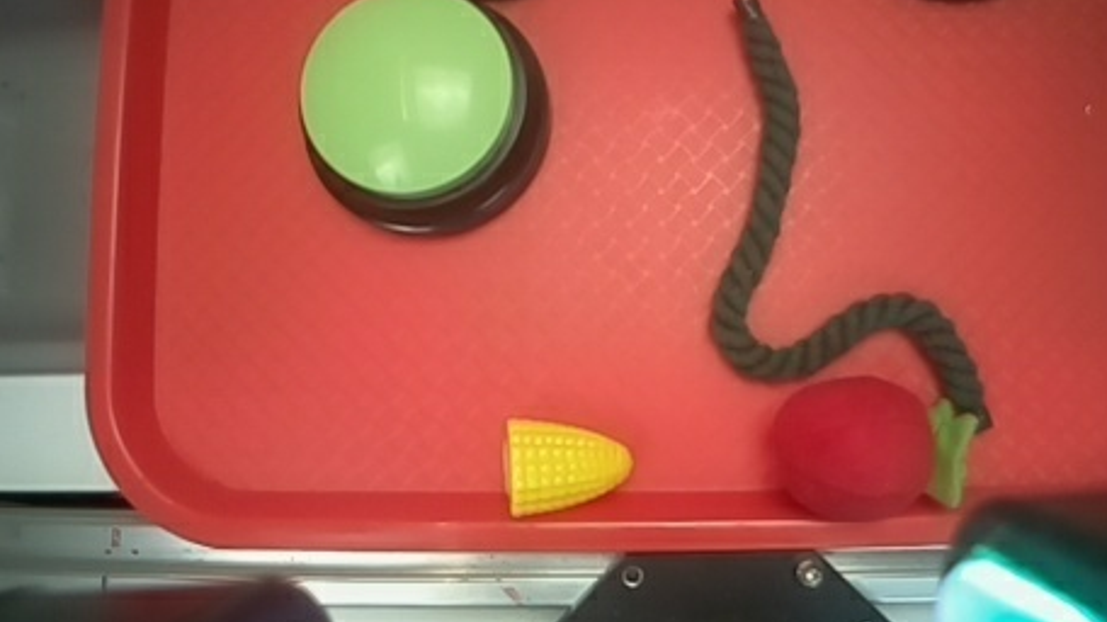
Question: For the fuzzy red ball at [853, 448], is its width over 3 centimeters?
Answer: Yes

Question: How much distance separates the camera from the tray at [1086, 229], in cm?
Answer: 29.1 centimeters

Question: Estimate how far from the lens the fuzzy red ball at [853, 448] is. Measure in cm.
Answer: 24.7 centimeters

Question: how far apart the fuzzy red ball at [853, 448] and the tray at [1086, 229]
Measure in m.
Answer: 0.131 meters

